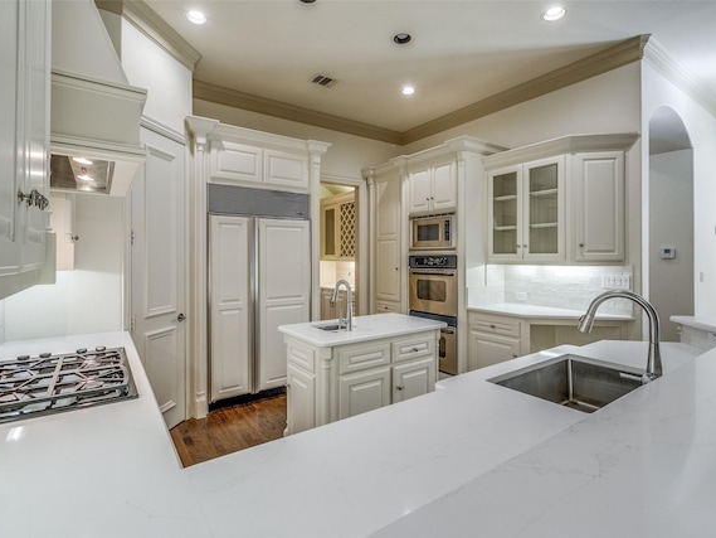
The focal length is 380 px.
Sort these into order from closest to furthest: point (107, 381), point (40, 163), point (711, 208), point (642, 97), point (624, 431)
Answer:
point (624, 431)
point (40, 163)
point (107, 381)
point (642, 97)
point (711, 208)

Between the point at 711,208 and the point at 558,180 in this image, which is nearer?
the point at 558,180

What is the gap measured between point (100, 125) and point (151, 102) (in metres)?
1.61

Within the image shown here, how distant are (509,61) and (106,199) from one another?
10.9 feet

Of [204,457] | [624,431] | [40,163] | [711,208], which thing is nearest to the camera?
[624,431]

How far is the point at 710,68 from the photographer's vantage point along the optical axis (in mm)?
3401

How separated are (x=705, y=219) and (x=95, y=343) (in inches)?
212

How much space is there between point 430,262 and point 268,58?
96.0 inches

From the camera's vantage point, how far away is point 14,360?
1.61 metres

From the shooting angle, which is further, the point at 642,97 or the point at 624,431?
the point at 642,97

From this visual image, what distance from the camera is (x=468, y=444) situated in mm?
1001

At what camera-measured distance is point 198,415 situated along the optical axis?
3.10 m

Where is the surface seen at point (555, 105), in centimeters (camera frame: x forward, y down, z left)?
(355, -151, -183)

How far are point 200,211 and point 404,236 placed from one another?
2200mm

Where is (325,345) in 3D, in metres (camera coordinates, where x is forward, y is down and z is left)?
(2.12, 0.43, 0.19)

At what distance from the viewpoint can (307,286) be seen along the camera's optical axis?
372 cm

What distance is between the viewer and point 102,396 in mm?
1258

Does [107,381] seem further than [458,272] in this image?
No

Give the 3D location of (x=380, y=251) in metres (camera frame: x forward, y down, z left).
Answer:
(4.67, -0.22, -0.27)

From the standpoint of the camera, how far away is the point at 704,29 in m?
2.81

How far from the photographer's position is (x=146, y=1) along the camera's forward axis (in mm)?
2426

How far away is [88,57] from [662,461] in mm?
2009

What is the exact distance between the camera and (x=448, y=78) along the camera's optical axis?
3.60 meters
